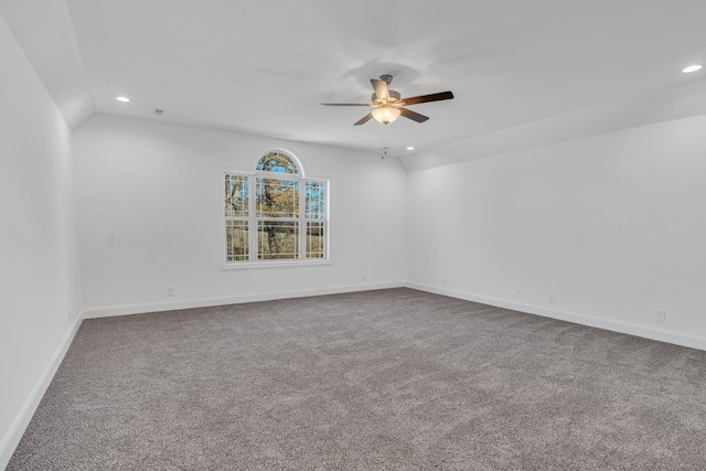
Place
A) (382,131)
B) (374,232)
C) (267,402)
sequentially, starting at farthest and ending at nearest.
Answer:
(374,232) → (382,131) → (267,402)

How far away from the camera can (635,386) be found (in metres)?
2.71

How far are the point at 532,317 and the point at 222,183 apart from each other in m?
4.88

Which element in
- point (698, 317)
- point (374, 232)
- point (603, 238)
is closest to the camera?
point (698, 317)

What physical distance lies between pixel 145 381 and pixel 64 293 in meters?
1.53

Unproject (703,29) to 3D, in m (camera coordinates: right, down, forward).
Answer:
(2.43, -1.43, 2.42)

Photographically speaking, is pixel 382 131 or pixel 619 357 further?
pixel 382 131

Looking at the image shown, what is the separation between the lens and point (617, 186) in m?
4.17

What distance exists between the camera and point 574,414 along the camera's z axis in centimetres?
229

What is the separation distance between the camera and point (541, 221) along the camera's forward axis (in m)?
4.93

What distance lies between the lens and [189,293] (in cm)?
509

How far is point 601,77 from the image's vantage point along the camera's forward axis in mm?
3229

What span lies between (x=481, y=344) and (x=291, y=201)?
3811 mm

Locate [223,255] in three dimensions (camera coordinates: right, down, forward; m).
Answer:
(-1.98, 0.30, 5.33)

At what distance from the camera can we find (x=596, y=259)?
4355 millimetres

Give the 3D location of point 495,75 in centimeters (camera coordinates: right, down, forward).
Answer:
(132, -148, 322)

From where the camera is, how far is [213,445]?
1.94 meters

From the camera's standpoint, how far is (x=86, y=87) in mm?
3541

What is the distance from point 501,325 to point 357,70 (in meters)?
3.41

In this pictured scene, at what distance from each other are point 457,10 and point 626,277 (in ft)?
12.1

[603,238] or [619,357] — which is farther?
[603,238]

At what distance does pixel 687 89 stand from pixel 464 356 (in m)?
3.36

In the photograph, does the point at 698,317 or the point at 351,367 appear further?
the point at 698,317
